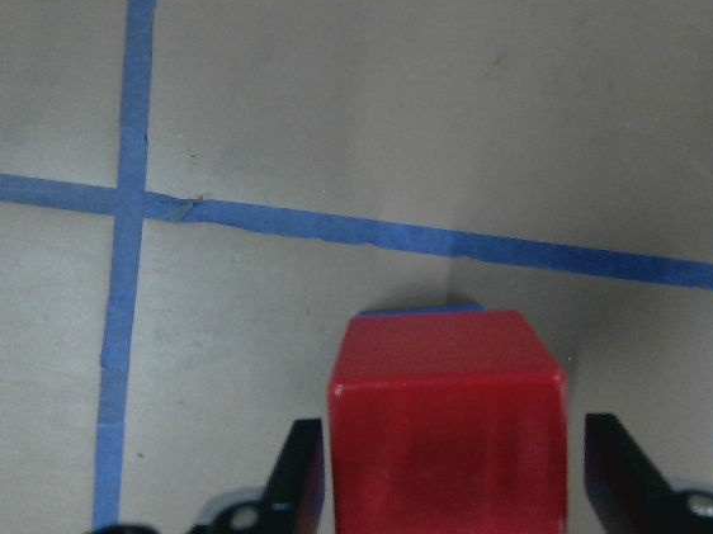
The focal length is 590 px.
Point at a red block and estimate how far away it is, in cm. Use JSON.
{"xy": [449, 420], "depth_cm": 13.0}
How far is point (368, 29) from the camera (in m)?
0.20
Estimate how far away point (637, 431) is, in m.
0.22
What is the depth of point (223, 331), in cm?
21.7
